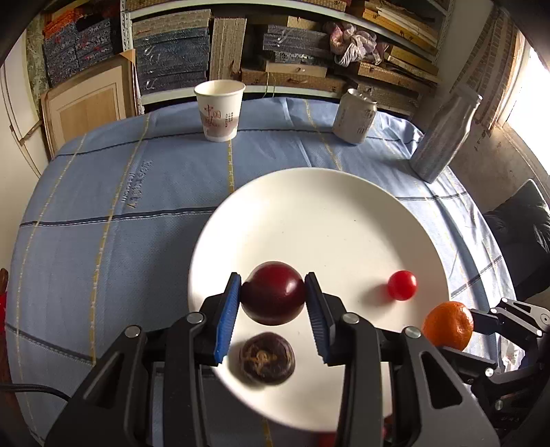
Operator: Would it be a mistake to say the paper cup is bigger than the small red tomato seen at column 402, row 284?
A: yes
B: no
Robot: B
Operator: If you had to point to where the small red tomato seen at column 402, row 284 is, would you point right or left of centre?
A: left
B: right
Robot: B
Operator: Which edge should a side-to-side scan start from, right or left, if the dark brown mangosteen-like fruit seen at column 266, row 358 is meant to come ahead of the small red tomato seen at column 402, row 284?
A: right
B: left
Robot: B
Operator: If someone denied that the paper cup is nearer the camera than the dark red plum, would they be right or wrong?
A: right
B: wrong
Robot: A
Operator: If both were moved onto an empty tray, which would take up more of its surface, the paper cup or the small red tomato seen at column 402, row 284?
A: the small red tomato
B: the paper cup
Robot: B
